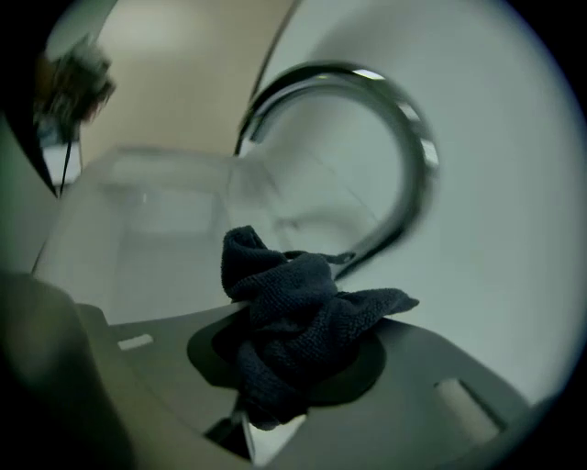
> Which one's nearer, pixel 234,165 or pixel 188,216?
pixel 188,216
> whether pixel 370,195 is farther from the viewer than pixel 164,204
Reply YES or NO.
NO
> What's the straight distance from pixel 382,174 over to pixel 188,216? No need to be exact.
397 millimeters
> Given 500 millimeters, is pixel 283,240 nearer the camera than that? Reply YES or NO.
YES
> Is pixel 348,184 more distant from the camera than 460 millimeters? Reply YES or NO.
NO
